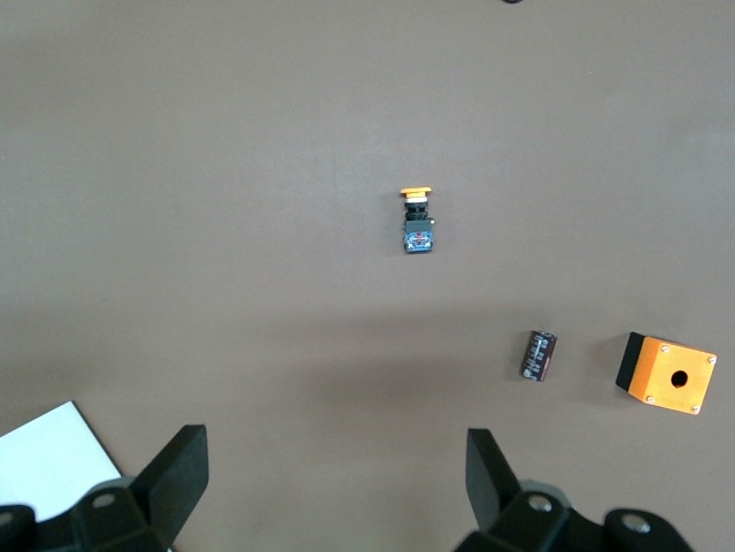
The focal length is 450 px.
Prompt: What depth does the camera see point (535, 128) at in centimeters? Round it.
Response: 57 centimetres

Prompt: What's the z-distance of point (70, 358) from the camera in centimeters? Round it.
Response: 60 centimetres

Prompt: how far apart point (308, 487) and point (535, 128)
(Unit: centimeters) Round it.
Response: 57 centimetres

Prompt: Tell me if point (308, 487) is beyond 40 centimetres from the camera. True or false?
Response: true

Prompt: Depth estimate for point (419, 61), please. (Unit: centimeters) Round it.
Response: 56 centimetres

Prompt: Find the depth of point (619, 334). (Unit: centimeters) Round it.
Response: 59 centimetres

